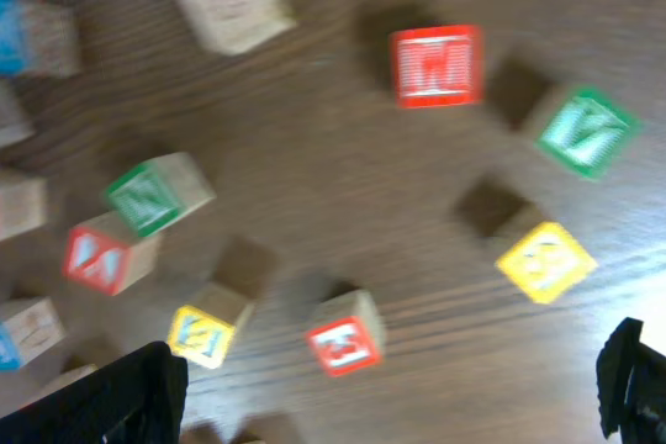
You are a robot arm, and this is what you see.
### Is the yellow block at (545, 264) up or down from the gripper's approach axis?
down

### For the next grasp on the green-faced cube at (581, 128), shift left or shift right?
right

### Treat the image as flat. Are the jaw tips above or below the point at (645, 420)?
above

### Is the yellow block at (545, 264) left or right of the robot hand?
right

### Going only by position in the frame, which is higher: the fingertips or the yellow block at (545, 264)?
the yellow block at (545, 264)

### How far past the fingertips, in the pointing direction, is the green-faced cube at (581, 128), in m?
approx. 0.094 m

